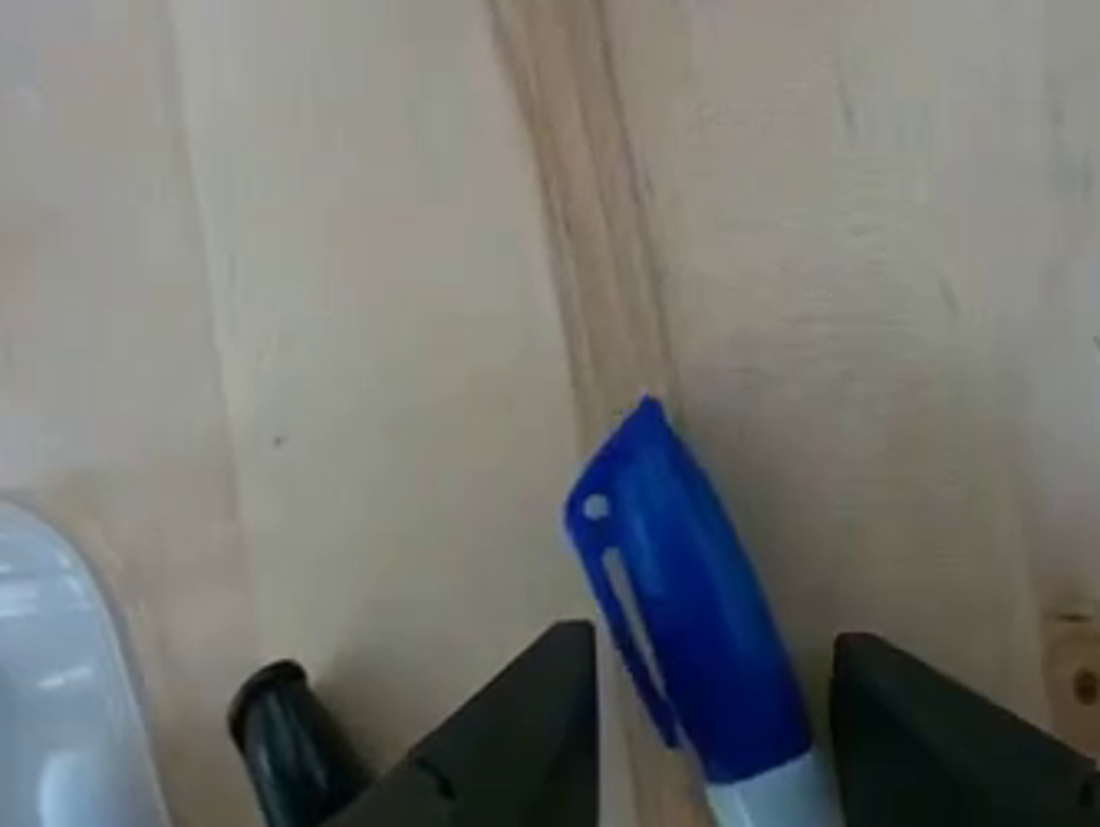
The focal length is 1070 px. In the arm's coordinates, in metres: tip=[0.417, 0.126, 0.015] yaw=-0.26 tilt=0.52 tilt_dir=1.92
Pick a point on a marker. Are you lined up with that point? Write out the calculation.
Marker: pixel (689, 663)
Spot straight below the gripper: (729, 676)
Offset right in the image ≈ -0.001 m
Offset up in the image ≈ 0.002 m
Image right, in the arm's axes = (cos(yaw), sin(yaw)) = (cos(-0.26), sin(-0.26)) = (0.966, -0.257)
Image up, in the arm's axes = (-sin(yaw), cos(yaw)) = (0.257, 0.966)
Move = offset right × image right + offset up × image up = -0.001 × (0.966, -0.257) + 0.002 × (0.257, 0.966) = (0.000, 0.002) m
New position = tip + move = (0.417, 0.126) + (0.000, 0.002) = (0.417, 0.128) m
Distance to move = √(0.000² + 0.002²) = 0.002 m
Lined up (within 0.02 m)? 0.002 < 0.02, so yes
